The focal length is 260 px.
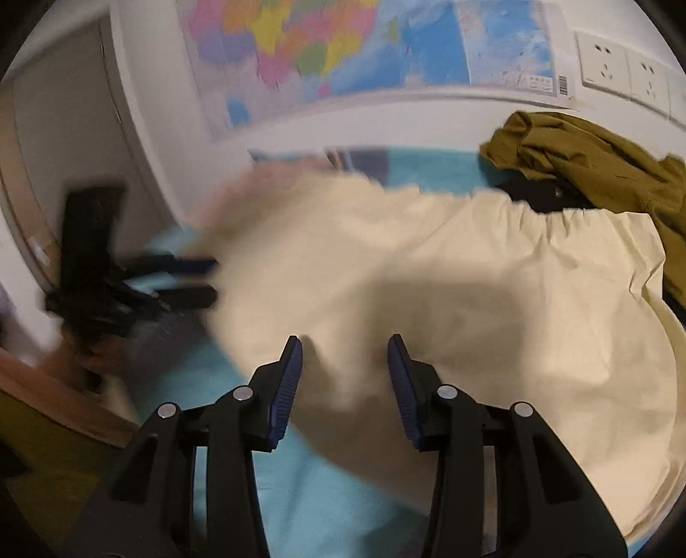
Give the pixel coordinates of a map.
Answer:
(343, 47)

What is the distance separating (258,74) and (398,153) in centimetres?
40.5

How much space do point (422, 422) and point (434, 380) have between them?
0.067 feet

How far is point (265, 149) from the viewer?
58.1 cm

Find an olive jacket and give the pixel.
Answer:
(600,163)

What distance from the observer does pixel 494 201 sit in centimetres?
18.2

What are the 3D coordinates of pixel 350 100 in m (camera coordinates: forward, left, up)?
(0.416, -0.014, 0.337)

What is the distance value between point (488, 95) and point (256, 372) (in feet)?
1.48

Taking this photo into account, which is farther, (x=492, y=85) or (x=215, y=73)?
(x=215, y=73)

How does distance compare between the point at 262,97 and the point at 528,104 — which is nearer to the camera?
the point at 528,104

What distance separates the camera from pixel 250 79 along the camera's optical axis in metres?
0.49

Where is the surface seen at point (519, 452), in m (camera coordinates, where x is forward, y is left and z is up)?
(0.046, -0.045, -0.044)

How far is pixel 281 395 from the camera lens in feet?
0.26

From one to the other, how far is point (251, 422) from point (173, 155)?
1.16 metres

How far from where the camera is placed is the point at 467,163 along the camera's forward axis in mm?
366

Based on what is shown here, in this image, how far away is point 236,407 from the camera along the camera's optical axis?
0.07m

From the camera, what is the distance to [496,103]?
289 mm

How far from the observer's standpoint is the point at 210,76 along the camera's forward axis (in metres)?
0.55
